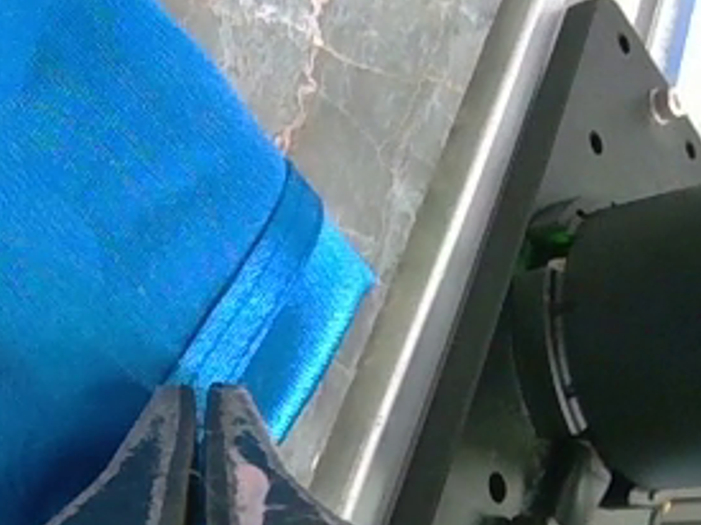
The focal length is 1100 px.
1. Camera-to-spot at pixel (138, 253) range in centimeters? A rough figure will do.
15
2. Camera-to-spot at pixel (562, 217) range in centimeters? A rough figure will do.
25
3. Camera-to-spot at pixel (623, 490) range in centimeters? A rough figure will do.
24
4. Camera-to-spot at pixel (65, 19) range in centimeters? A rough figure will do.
14
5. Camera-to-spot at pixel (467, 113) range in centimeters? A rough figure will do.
26
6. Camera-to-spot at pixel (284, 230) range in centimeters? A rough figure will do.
16
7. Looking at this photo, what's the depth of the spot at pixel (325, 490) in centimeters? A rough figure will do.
20
